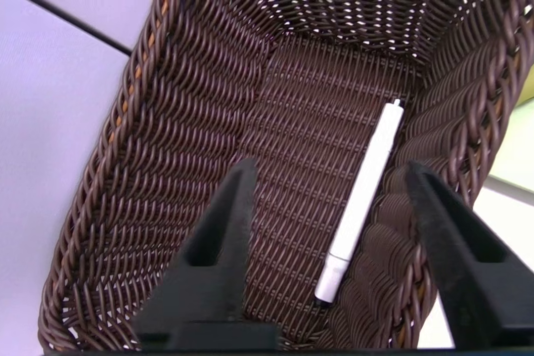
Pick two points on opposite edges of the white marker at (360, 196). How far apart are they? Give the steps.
Real size ≈ 16.0 cm
Endpoints: (321, 301), (398, 99)
Size in the image = √((398 - 321)² + (301 - 99)²) = 216 px
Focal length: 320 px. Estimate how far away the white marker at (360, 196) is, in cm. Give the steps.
Depth = focal length · real size / size in the image = 320 · 16.0 / 216 = 23.7 cm
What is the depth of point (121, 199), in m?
0.204
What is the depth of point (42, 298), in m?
0.192
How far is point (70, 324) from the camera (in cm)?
19.4
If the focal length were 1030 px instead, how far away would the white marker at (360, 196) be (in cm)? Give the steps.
Depth = focal length · real size / size in the image = 1030 · 16.0 / 216 = 76.3 cm
